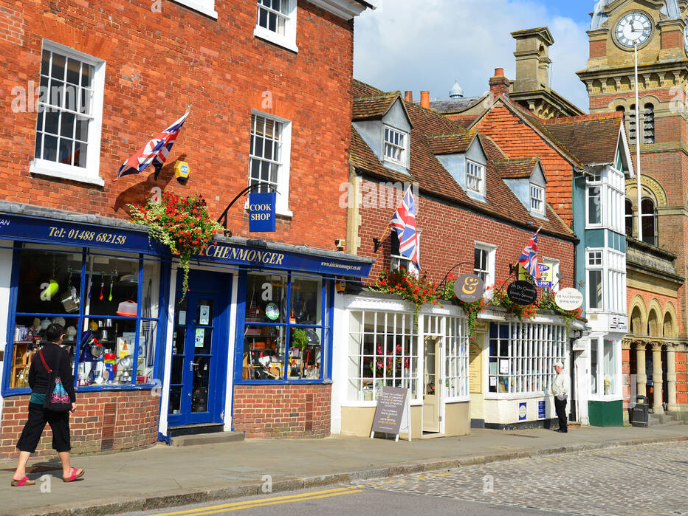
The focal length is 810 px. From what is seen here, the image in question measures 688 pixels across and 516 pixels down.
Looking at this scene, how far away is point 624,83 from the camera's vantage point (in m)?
44.6

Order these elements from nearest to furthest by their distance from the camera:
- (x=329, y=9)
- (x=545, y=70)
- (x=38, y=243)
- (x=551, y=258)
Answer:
(x=38, y=243) < (x=329, y=9) < (x=551, y=258) < (x=545, y=70)

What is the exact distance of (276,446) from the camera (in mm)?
14356

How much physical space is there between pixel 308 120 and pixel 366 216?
8.11 feet

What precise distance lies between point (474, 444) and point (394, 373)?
2303 mm

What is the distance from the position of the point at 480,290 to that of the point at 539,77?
20.0 metres

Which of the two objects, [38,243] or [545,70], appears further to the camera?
[545,70]

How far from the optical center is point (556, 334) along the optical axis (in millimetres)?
25267

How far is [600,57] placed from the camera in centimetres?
4557

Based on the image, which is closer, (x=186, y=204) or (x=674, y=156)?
(x=186, y=204)

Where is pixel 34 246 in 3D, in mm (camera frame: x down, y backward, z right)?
(-174, -11749, -4421)

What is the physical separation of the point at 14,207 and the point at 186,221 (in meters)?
2.76

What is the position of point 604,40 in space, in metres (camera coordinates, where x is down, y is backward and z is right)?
(-12.56, -45.59, 15.00)

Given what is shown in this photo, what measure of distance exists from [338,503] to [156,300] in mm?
5604

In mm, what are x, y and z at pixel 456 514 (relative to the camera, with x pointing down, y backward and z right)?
(2796, -8852, 1229)

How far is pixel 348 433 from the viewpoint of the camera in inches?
666

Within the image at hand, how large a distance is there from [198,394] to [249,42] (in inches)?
262

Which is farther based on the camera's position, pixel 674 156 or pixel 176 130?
pixel 674 156

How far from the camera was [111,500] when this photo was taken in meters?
8.55

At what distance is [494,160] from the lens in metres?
26.8

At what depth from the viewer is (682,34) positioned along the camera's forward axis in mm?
42826

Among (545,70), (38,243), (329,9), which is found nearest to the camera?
(38,243)

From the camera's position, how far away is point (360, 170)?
1748 cm
